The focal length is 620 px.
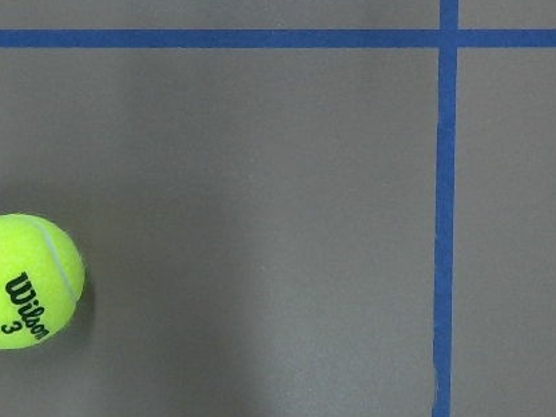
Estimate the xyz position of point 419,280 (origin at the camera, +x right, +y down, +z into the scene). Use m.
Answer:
(0.079, 0.040, 0.352)

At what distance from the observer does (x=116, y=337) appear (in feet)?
1.170

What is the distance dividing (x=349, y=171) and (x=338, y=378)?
4.65 inches

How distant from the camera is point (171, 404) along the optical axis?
0.359m

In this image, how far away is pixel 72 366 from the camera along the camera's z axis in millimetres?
358

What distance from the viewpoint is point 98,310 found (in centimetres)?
35.6

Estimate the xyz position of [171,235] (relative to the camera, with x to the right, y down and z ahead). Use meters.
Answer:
(-0.061, 0.016, 0.352)

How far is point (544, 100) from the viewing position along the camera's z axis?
344 mm

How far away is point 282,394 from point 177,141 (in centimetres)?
15.7

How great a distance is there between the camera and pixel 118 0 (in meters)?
0.341

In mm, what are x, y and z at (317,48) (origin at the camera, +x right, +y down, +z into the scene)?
(22, -89, 343)

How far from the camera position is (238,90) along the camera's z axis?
1.132 feet

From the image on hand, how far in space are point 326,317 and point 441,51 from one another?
0.162 m

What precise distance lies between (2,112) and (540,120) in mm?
304

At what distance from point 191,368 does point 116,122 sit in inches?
5.81

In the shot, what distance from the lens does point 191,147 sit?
34.8 cm

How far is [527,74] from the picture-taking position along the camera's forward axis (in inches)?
13.48

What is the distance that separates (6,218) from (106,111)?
81 millimetres
